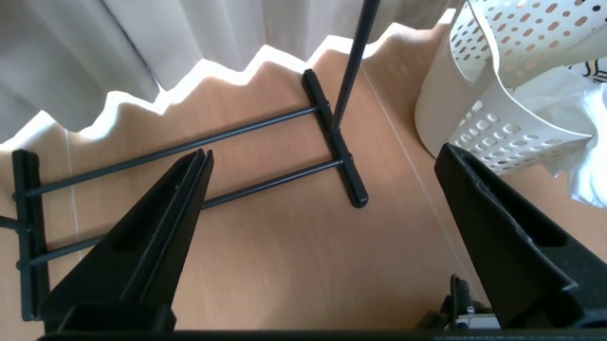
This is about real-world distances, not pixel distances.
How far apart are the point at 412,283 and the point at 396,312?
0.072 meters

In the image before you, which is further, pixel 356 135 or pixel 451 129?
pixel 356 135

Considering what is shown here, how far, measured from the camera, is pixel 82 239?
72.6 cm

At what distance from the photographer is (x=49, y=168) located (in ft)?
2.566

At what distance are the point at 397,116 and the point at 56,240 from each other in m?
0.913

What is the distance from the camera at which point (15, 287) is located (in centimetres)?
68.2

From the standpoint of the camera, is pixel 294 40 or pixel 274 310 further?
pixel 294 40

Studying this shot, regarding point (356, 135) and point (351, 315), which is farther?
point (356, 135)

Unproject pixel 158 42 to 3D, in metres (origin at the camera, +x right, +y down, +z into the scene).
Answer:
(-0.309, -0.277, 0.671)

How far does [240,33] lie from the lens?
72.4 centimetres

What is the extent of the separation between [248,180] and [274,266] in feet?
0.724

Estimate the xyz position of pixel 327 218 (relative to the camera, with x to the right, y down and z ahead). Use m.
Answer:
(0.063, 0.118, 0.758)

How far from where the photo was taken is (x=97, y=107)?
0.775 metres

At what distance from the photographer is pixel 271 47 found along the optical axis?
2.906ft

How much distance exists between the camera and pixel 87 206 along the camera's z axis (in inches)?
29.58

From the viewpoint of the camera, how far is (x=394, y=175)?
0.804 metres

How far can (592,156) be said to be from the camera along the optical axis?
1.643ft

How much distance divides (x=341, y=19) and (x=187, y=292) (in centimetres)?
79.4

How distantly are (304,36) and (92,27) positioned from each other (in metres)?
0.455

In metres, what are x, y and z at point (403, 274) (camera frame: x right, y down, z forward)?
(0.234, 0.240, 0.715)

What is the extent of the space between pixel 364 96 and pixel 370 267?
1.546 feet
